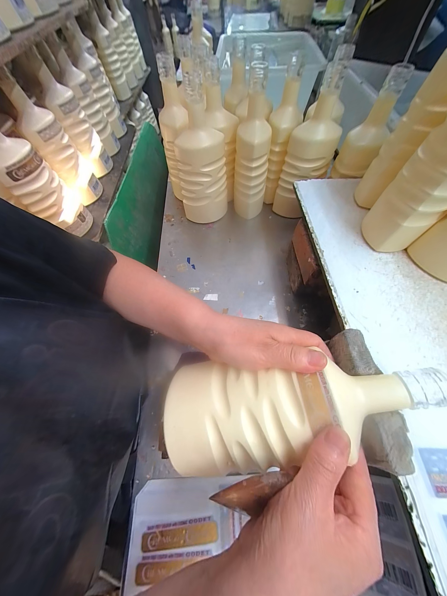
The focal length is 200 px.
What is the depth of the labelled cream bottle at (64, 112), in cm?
49.2
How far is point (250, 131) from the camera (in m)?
0.392
